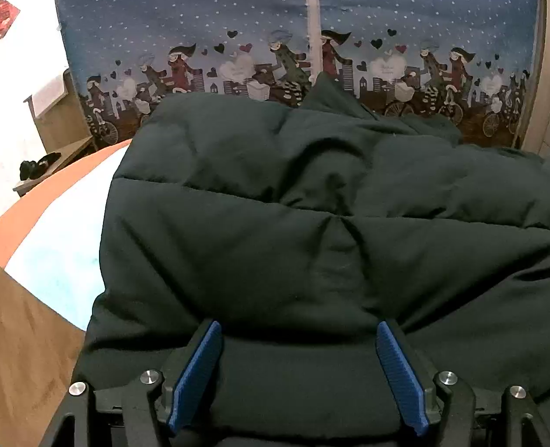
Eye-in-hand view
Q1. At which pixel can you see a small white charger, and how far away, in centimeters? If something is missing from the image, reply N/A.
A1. N/A

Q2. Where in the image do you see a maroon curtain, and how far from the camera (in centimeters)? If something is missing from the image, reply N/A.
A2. N/A

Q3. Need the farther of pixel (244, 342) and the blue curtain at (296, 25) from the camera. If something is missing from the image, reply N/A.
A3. blue curtain at (296, 25)

